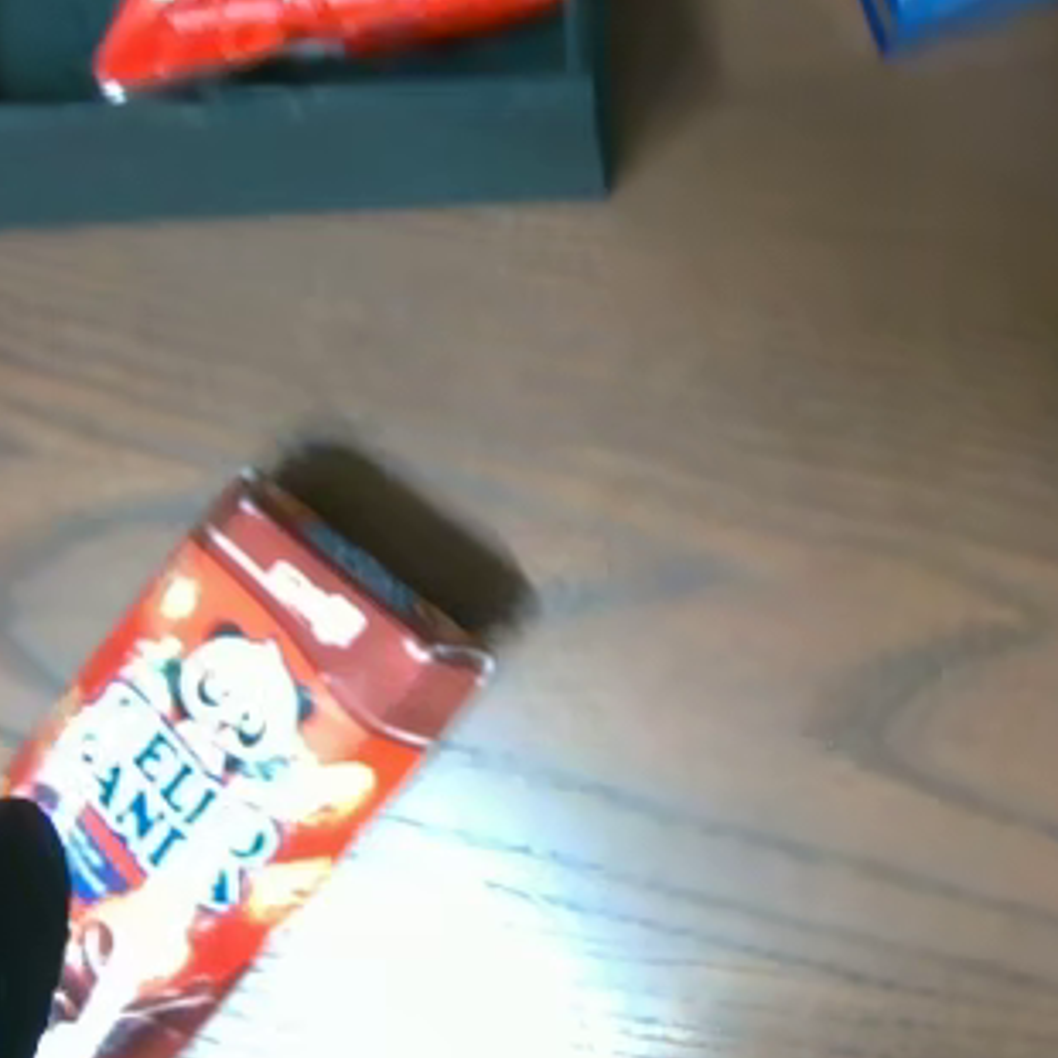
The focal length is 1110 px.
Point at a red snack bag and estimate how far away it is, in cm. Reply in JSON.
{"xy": [274, 687], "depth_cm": 24.9}
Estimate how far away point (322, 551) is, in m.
0.26
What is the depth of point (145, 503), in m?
0.30
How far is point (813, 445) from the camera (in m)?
0.29
